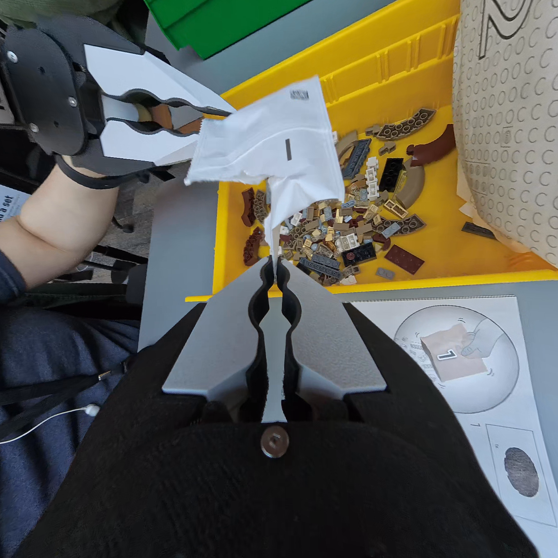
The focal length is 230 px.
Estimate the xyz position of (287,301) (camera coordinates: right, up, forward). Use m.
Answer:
(0.004, -0.010, 0.104)

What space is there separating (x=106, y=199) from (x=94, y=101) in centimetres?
21.5

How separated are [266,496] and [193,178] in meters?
0.14

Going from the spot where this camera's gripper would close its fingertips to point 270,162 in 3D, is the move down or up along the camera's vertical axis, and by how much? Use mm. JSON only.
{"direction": "up", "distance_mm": 40}

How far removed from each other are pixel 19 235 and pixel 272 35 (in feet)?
1.46

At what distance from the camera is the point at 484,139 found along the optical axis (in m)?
0.14

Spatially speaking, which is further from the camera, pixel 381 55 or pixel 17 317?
pixel 17 317

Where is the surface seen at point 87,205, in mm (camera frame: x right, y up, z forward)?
(-280, 108, 342)

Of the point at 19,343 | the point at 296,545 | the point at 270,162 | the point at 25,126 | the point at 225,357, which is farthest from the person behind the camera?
the point at 19,343

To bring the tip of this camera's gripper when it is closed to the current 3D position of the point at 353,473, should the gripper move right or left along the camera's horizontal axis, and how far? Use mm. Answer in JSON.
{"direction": "right", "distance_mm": 16}

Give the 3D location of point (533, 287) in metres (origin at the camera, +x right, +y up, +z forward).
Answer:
(0.204, -0.007, 0.188)

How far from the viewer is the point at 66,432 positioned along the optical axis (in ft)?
0.99

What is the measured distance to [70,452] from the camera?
301 mm

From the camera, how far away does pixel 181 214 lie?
393 millimetres

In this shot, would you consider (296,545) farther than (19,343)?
No

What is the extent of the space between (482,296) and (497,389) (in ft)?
0.24

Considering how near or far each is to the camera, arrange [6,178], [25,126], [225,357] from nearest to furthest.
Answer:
[225,357]
[25,126]
[6,178]

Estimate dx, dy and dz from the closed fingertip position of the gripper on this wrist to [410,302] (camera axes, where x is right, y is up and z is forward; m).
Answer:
(0.128, -0.036, 0.071)

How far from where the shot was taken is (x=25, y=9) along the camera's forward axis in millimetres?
400

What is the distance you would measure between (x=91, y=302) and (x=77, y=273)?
167.7 centimetres

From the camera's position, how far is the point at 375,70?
0.21 meters

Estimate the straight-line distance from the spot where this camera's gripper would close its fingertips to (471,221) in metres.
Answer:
0.19

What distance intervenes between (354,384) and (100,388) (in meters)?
0.42

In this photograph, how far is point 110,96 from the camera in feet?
0.53

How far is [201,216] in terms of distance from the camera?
37.1 centimetres

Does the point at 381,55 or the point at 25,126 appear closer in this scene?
the point at 25,126

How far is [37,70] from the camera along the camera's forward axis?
0.16 metres
